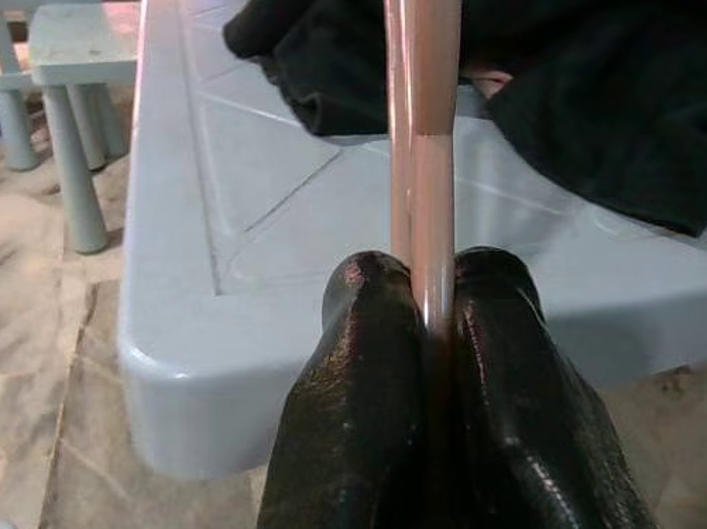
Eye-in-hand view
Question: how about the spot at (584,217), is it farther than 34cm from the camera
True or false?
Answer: false

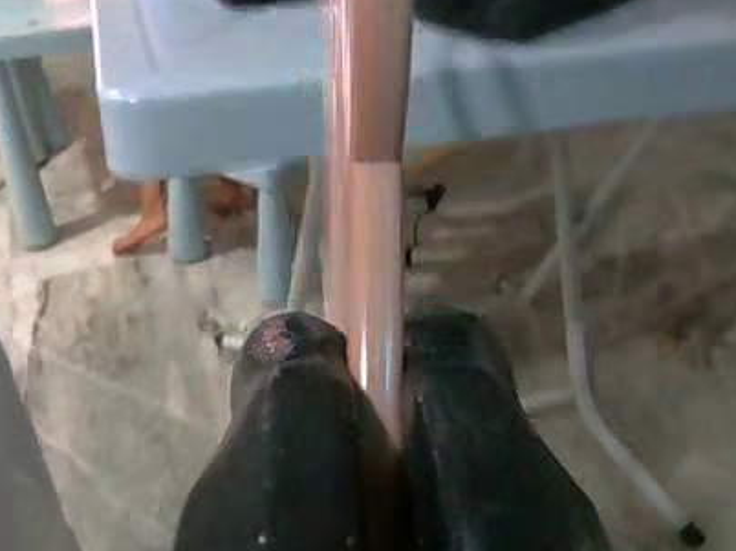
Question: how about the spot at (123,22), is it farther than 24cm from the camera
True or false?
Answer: true

